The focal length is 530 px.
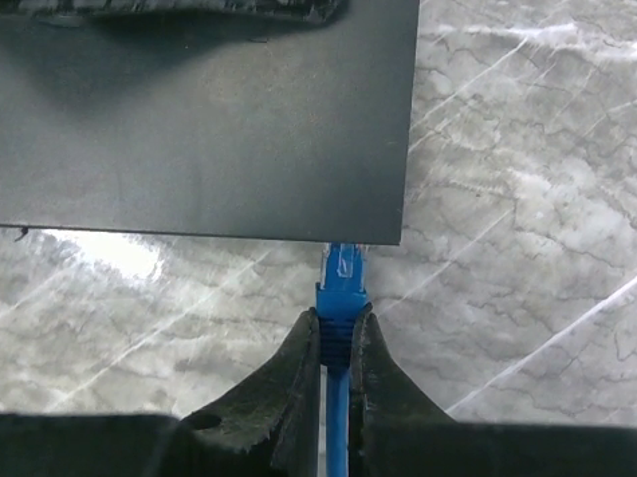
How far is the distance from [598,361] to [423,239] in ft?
0.232

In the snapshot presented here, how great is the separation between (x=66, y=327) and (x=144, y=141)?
0.064 meters

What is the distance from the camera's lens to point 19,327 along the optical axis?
15.2 cm

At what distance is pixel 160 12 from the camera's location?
0.121m

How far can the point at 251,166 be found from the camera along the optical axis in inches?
4.89

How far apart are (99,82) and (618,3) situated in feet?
0.457

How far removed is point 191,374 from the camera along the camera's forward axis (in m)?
0.156

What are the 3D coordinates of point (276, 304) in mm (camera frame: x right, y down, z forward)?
(-12, 19, 154)

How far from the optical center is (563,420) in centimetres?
16.3

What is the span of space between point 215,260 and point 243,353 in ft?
0.094

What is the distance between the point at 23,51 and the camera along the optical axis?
12.3 centimetres

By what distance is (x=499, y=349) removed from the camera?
0.519 feet

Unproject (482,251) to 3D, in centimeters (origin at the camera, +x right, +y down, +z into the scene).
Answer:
(4.9, 0.4, 15.4)

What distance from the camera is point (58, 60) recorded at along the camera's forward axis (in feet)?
0.402

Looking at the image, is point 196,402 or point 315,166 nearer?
point 315,166

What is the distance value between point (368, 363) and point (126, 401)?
0.090 meters

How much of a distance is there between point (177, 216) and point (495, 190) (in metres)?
0.088

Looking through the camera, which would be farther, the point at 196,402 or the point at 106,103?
the point at 196,402

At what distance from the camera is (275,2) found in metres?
0.109

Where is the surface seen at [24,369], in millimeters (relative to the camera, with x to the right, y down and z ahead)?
(-83, 37, 154)

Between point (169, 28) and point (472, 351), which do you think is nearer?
point (169, 28)
